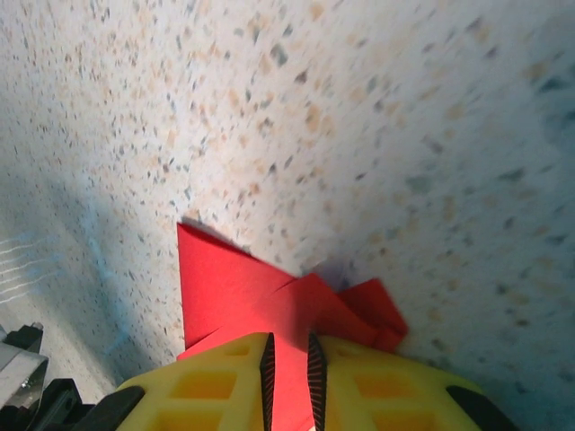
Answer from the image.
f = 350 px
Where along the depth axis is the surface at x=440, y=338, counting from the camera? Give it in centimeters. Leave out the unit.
7.0
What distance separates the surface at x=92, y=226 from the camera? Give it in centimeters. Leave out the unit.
17.2
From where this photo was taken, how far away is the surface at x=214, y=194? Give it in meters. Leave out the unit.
0.103
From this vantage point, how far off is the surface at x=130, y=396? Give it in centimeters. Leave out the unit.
6.0
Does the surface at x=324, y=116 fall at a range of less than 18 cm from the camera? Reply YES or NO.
YES
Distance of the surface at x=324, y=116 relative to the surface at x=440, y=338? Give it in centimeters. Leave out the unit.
5.1
